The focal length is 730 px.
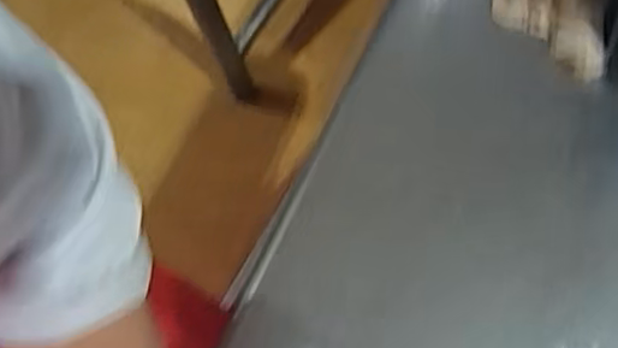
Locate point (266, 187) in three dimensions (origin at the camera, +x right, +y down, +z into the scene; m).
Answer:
(-0.076, 0.024, 1.393)

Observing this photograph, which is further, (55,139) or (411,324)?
(411,324)

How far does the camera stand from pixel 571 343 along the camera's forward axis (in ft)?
1.90

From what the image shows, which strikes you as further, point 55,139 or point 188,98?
point 188,98

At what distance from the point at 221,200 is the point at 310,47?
1.337 ft

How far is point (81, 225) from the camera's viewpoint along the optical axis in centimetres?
37.8

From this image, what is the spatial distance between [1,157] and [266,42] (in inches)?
51.76

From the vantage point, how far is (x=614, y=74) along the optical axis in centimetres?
67.2

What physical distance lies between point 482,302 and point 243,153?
87.5 centimetres

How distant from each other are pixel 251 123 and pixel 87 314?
3.534 feet

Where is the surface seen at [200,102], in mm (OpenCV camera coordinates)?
(-213, -143, 1502)

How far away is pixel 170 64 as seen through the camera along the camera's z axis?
1.53 meters

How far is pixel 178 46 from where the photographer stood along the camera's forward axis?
154.1 centimetres

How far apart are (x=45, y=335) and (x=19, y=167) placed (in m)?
0.11

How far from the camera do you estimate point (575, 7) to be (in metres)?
0.69

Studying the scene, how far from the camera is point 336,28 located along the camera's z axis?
5.150 feet

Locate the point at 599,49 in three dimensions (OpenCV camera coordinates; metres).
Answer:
(0.273, -0.116, 0.652)

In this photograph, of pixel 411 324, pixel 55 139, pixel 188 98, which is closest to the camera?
pixel 55 139

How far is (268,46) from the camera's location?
1607mm

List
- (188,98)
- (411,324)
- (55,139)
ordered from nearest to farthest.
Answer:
(55,139)
(411,324)
(188,98)

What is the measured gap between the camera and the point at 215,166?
1.42 m

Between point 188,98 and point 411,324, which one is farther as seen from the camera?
point 188,98

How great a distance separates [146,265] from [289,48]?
121.4 cm
